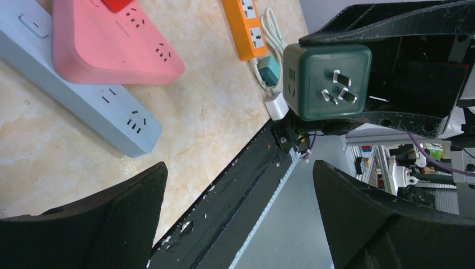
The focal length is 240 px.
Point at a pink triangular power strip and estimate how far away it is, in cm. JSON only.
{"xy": [112, 50], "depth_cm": 20.4}
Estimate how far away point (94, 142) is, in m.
0.24
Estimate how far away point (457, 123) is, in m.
0.46
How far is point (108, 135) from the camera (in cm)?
22.9
